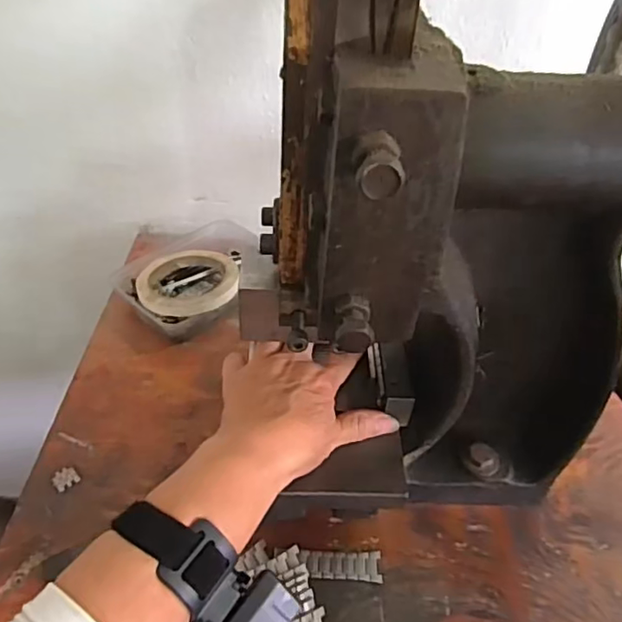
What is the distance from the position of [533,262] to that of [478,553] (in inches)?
8.95

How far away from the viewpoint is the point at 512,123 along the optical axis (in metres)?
0.281

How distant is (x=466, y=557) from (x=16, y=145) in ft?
2.083

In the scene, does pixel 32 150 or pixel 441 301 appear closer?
pixel 441 301

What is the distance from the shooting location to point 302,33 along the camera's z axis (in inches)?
9.76

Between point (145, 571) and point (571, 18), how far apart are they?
590 mm

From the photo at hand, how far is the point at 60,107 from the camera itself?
0.622 meters

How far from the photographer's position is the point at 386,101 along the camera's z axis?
220mm

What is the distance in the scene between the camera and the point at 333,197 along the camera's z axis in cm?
24.9

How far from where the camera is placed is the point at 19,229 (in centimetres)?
73.6

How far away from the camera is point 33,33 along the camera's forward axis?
57.6 centimetres

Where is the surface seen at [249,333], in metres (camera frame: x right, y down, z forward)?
(-0.041, 0.015, 0.382)

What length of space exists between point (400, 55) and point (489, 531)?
0.366m

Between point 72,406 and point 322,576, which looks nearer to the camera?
point 322,576

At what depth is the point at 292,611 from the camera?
315 mm

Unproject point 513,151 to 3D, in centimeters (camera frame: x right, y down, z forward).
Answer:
(10.2, -8.1, 28.7)

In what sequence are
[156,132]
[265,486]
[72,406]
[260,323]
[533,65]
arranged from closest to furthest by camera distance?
[265,486], [260,323], [72,406], [533,65], [156,132]

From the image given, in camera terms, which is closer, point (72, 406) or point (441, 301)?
point (441, 301)

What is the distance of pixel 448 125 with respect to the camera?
0.748 ft

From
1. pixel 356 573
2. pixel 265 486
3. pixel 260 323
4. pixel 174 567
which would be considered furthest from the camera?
pixel 356 573

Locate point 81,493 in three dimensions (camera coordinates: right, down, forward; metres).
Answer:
(-0.184, 0.147, 0.458)

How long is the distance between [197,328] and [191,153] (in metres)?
0.215

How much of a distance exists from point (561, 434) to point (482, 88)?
0.880 ft
